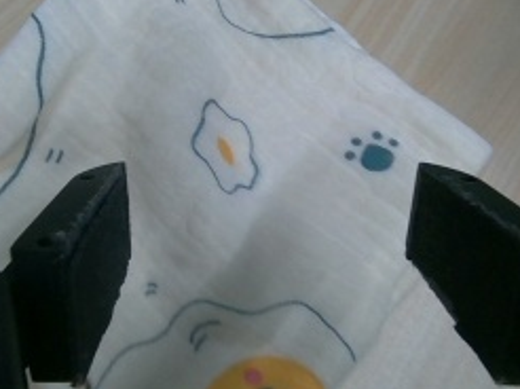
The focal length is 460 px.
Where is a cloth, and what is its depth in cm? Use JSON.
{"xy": [176, 70], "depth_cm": 15.4}
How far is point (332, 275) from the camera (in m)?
0.140
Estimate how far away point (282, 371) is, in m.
0.128
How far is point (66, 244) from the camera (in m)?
0.068
